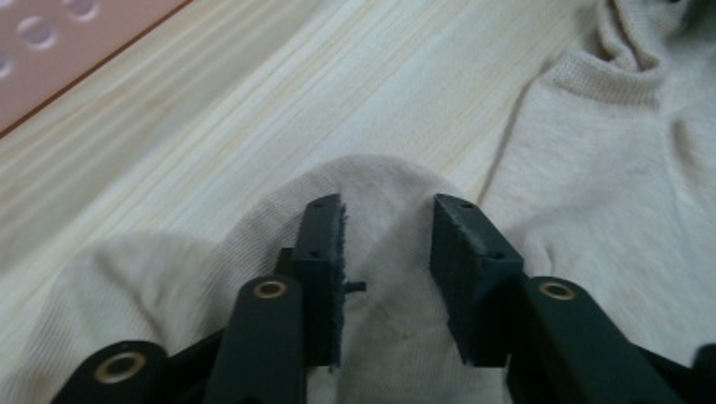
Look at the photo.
the spot at pixel x=441, y=239 depth from viewpoint	0.092 m
the spot at pixel x=8, y=52 depth from viewpoint	0.111 m
the spot at pixel x=31, y=234 rearward offset from the spot at pixel x=328, y=311	0.042 m
the spot at pixel x=522, y=106 depth from viewpoint	0.135 m
range to the spot at pixel x=259, y=214	0.102 m
